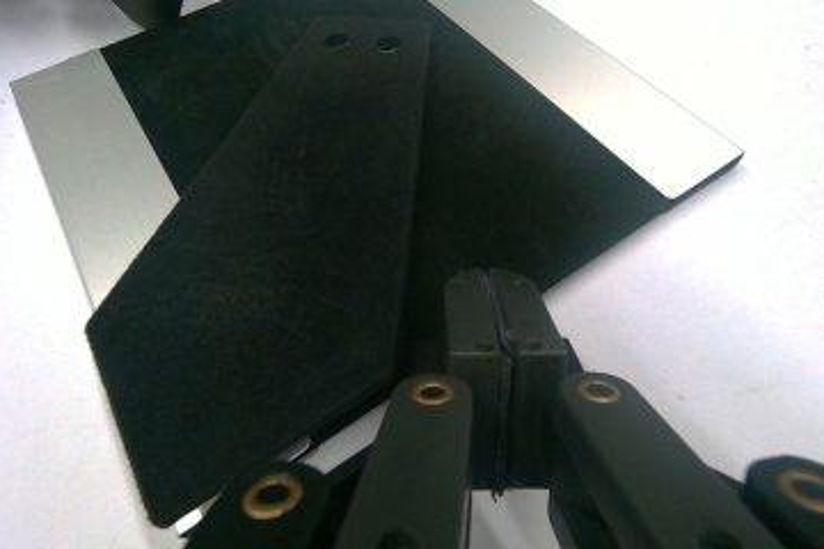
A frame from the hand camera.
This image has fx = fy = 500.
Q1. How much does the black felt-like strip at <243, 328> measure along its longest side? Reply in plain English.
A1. It comes to about 10.8 centimeters.

